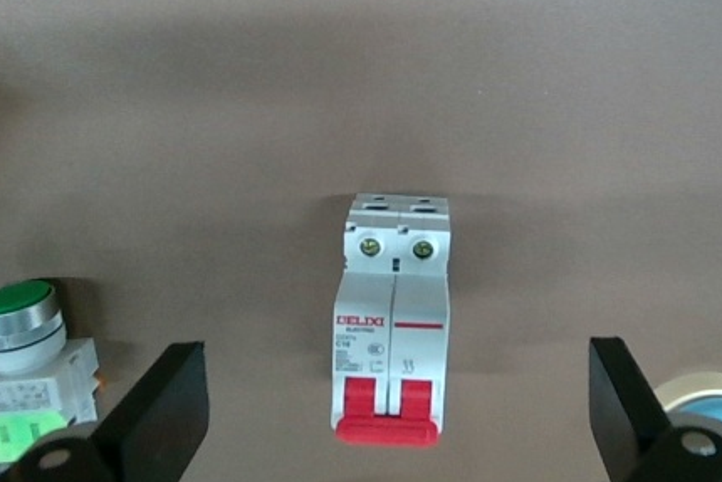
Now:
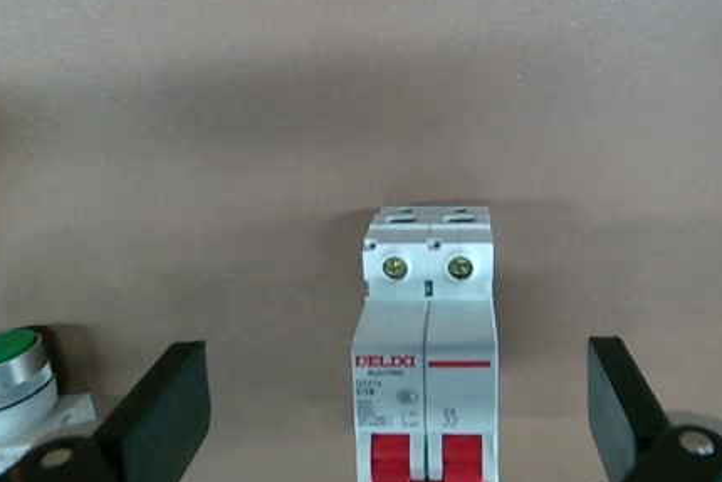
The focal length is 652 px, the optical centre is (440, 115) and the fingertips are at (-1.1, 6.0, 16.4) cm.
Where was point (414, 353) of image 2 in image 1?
[383, 315]
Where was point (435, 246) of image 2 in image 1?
[404, 231]
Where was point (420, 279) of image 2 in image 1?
[389, 257]
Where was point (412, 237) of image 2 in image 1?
[385, 223]
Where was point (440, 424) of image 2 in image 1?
[400, 371]
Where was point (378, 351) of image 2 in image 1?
[355, 313]
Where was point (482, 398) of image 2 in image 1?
[435, 353]
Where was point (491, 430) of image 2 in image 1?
[439, 377]
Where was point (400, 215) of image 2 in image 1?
[374, 202]
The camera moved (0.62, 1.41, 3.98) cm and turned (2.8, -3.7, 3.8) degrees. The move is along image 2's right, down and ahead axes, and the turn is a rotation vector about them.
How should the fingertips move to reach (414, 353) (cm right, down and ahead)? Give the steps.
Match in image 1: (383, 315)
Lens distortion: small
Corrected for the turn = (383, 315) rotated by (-2.8, 3.7, -3.8) degrees = (439, 352)
Shift in x = 439 - 414 = 25 px
Pixels from centre = 439 - 440 = -1 px
Depth = (focal length * move right - pixels from centre * move ahead) / shift = (652 * 0.62 - (-1) * 3.98) / 25 = (404.24 - (-3.98)) / 25 = 408.22 / 25 = 16.3 cm
Right of the camera = (x - centre x) * depth / focal length = (414 - 440) * 16.3 / 652 = -0.7 cm
Down from the camera = (y - centre y) * depth / focal length = (353 - 115) * 16.3 / 652 = 6.0 cm
From the fingertips = (right, down, depth) - fingertips = (-0.7, 6.0, 16.3) - (-1.1, 6.0, 16.4) = (0.4, 0.0, -0.1) cm
Would the fingertips close on that exact spot? yes
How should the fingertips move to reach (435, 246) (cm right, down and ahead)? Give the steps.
Match in image 1: (404, 231)
Lens distortion: small
Corrected for the turn = (404, 231) rotated by (-2.8, 3.7, -3.8) degrees = (455, 265)
Shift in x = 455 - 435 = 20 px
Pixels from centre = 455 - 440 = 15 px
Depth = (focal length * move right - pixels from centre * move ahead) / shift = (652 * 0.62 - 15 * 3.98) / 20 = (404.24 - 59.7) / 20 = 344.54 / 20 = 17.2 cm
Right of the camera = (x - centre x) * depth / focal length = (435 - 440) * 17.2 / 652 = -0.1 cm
Down from the camera = (y - centre y) * depth / focal length = (246 - 115) * 17.2 / 652 = 3.5 cm
From the fingertips = (right, down, depth) - fingertips = (-0.1, 3.5, 17.2) - (-1.1, 6.0, 16.4) = (1.0, -2.5, 0.8) cm
Would the fingertips close on that exact spot? no
